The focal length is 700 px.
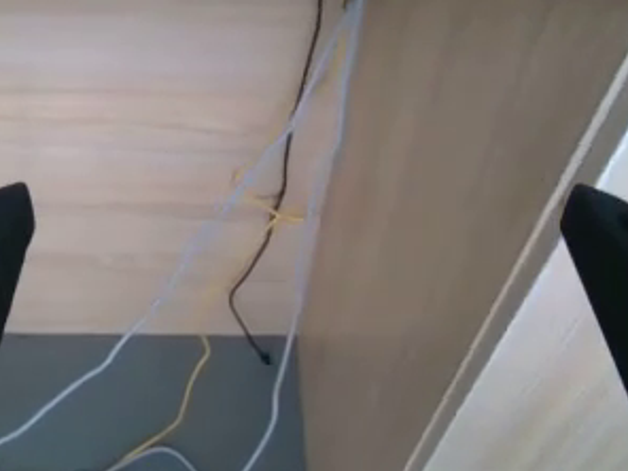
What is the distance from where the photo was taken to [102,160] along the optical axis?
91.4 centimetres

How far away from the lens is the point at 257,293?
1.129 metres

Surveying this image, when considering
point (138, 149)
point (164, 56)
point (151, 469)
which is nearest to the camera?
point (164, 56)

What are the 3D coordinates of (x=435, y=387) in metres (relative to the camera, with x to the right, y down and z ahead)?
(0.095, 0.121, 0.558)

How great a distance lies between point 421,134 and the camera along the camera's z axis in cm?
59.8

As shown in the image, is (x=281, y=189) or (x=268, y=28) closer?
(x=268, y=28)

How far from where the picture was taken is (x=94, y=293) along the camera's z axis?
3.626 ft

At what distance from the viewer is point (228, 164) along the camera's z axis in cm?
93.4

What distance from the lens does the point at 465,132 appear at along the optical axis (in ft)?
1.648

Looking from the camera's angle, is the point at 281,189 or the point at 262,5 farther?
the point at 281,189

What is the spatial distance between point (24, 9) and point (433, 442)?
620mm

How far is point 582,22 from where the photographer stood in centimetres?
36.5

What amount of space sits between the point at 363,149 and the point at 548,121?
393mm

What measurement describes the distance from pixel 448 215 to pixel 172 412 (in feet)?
2.361

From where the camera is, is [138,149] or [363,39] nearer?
[363,39]

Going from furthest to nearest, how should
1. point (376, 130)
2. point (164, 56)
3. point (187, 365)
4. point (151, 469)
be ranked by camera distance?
point (187, 365)
point (151, 469)
point (164, 56)
point (376, 130)

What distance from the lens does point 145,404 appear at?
3.617ft

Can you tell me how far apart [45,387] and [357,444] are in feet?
1.877

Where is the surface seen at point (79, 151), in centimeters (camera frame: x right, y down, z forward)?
(-31.1, -10.9, 89.9)

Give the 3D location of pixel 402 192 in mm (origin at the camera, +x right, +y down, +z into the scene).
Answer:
(79, -37, 642)

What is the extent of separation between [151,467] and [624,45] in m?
0.930

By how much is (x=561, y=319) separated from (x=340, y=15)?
457mm

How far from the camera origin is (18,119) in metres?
0.854
